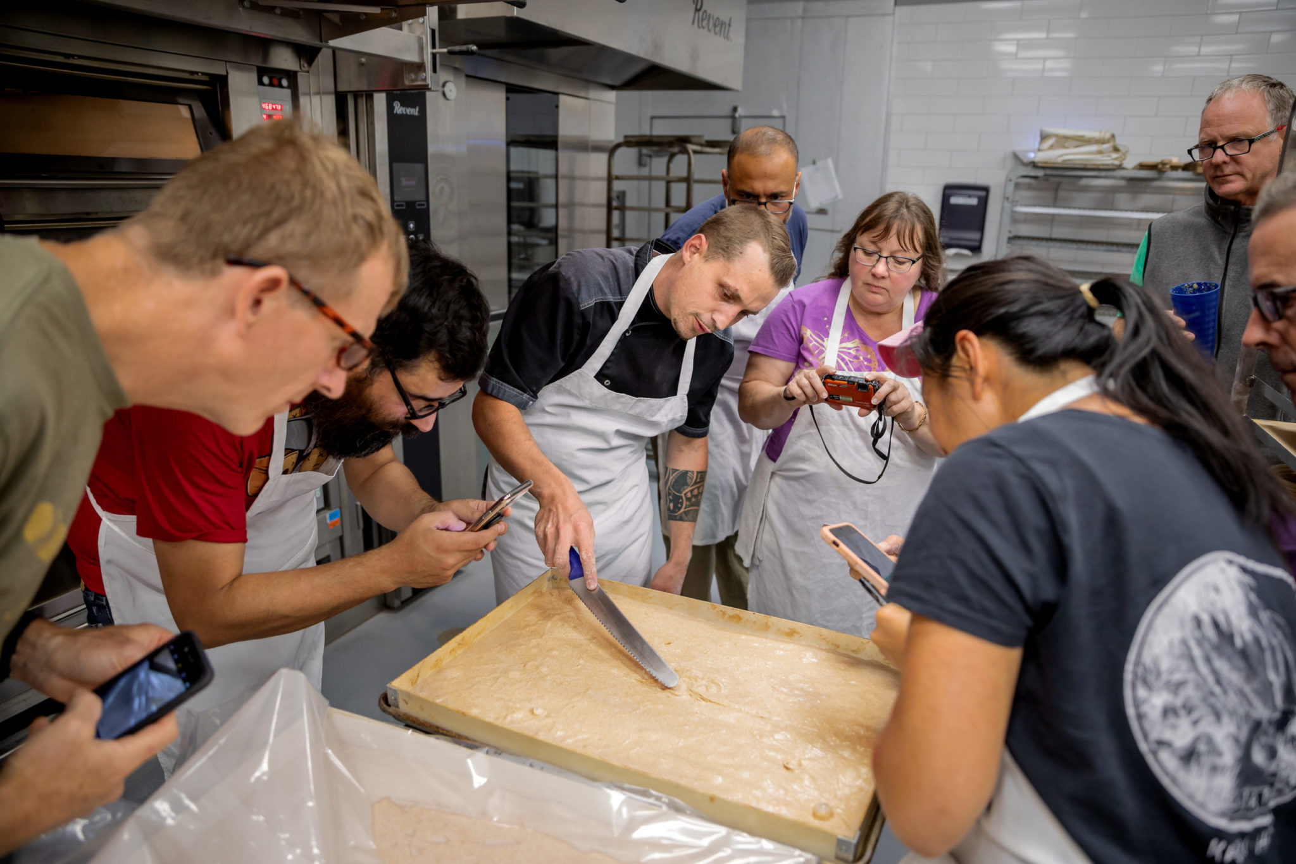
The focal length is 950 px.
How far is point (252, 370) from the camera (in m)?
0.883
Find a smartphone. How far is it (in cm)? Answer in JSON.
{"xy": [153, 687], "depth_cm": 89.7}
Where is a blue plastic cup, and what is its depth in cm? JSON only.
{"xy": [1199, 312], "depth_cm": 180.4}
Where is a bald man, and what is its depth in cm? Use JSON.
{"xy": [735, 437], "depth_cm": 243.5}
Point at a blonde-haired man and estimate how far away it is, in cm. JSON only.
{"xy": [617, 394], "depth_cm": 175.9}
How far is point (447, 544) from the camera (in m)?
1.337
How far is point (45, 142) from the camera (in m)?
1.613
